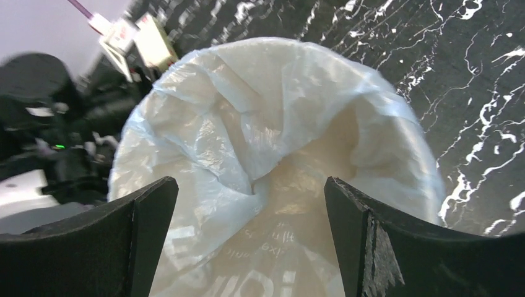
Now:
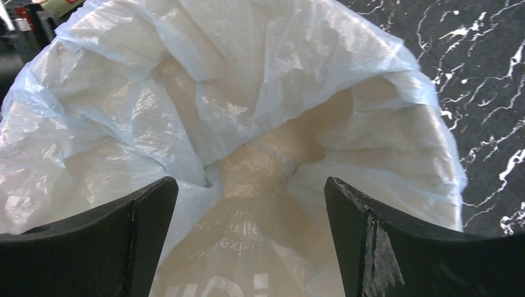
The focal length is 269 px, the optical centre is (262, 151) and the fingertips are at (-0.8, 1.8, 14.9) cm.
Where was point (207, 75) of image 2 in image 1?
[247, 108]
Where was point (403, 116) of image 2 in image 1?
[388, 128]
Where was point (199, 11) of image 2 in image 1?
[235, 64]
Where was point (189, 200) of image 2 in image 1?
[234, 204]
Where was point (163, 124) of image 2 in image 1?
[218, 145]
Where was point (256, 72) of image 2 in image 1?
[279, 102]
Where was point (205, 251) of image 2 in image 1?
[250, 253]
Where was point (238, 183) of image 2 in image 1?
[286, 202]
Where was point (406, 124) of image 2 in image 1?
[392, 135]
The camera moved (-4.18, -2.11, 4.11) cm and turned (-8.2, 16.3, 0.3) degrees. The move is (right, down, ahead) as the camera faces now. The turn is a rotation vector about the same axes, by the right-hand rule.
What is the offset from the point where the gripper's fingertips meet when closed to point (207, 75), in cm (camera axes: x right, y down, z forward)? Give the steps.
In image 1: (247, 108)
Lens distortion: small
With the camera's turn undone = (247, 108) rotated by (8.2, -16.3, -0.3) degrees = (164, 63)
Disparity in x = 164 − 207 = -43 px
Pixels from centre = 164 − 262 = -98 px
Depth = (focal length × move right − pixels from centre × move ahead) / disparity = (269 × (-4.18) − (-98) × 4.11) / (-43) = (-1124.42 − (-402.78)) / (-43) = -721.64 / (-43) = 16.8 cm
Right of the camera = (x − centre x) × depth / focal length = (207 − 262) × 16.8 / 269 = -3.4 cm
Down from the camera = (y − centre y) × depth / focal length = (75 − 151) × 16.8 / 269 = -4.7 cm
From the fingertips = (right, down, depth) − fingertips = (-3.4, -4.7, 16.8) − (-0.8, 1.8, 14.9) = (-2.6, -6.5, 1.9) cm
Between the fingers? no
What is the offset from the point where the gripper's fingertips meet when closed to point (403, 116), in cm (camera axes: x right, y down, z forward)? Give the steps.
In image 1: (388, 128)
Lens distortion: small
With the camera's turn undone = (388, 128) rotated by (8.2, -16.3, -0.3) degrees = (305, 91)
Disparity in x = 305 − 403 = -98 px
Pixels from centre = 305 − 262 = 43 px
Depth = (focal length × move right − pixels from centre × move ahead) / disparity = (269 × (-4.18) − 43 × 4.11) / (-98) = (-1124.42 − 176.73) / (-98) = -1301.15 / (-98) = 13.3 cm
Right of the camera = (x − centre x) × depth / focal length = (403 − 262) × 13.3 / 269 = 7.0 cm
Down from the camera = (y − centre y) × depth / focal length = (116 − 151) × 13.3 / 269 = -1.7 cm
From the fingertips = (right, down, depth) − fingertips = (7.0, -1.7, 13.3) − (-0.8, 1.8, 14.9) = (7.8, -3.5, -1.6) cm
Between the fingers? no
